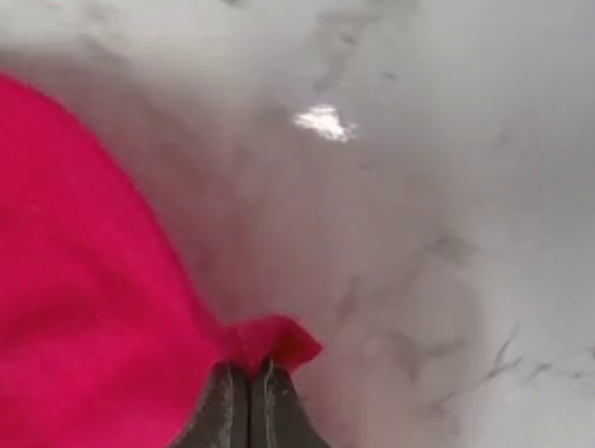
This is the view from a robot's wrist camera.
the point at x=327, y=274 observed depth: 0.204 m
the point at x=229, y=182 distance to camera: 0.208 m
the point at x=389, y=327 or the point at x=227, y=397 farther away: the point at x=389, y=327
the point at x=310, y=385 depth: 0.213 m
